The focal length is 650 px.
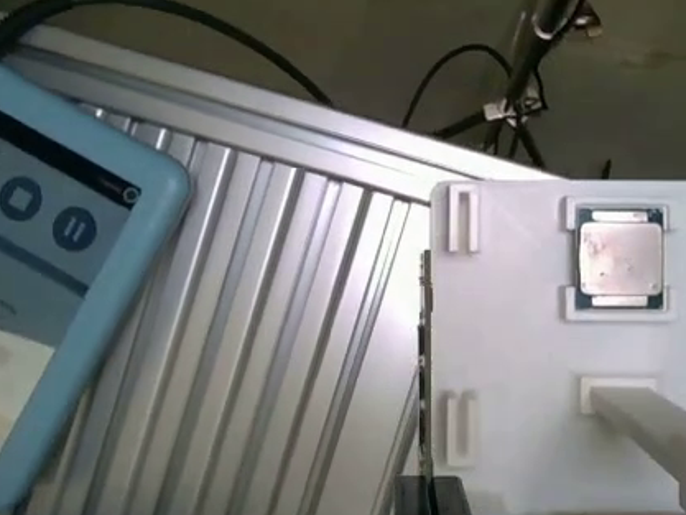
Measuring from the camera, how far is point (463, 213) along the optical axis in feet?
1.13

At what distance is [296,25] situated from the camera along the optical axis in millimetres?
1257

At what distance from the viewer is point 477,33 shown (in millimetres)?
1219

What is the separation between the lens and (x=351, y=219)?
36.5 cm

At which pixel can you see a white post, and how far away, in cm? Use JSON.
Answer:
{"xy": [680, 436], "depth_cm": 21.8}

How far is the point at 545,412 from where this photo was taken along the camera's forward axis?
0.34 meters

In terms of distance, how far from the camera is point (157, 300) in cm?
37.6

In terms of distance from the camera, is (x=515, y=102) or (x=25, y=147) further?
(x=515, y=102)

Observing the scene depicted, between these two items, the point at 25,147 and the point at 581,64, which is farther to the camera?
the point at 581,64

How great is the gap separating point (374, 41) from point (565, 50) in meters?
0.36

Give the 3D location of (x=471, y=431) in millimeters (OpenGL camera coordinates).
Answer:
(67, -90, -332)

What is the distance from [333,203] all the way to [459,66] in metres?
0.94

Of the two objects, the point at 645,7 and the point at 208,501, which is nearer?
the point at 208,501

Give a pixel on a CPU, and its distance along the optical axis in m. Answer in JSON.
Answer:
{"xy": [621, 257], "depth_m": 0.326}

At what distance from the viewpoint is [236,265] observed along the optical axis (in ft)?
1.22

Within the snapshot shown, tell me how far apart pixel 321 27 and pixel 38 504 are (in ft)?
3.48

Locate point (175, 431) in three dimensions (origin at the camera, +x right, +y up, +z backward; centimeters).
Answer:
(-9.5, -9.9, -37.3)

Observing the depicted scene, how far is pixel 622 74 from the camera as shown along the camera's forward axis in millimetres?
1186

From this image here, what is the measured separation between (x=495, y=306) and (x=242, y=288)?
0.464 ft
